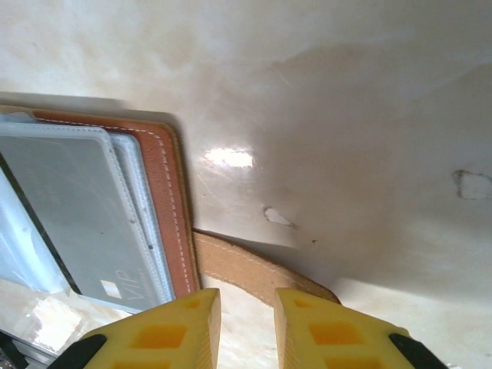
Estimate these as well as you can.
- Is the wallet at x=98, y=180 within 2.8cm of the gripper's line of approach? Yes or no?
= no
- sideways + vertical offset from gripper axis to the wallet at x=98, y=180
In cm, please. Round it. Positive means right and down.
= -5, -3
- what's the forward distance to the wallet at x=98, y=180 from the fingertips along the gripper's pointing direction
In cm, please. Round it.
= 2
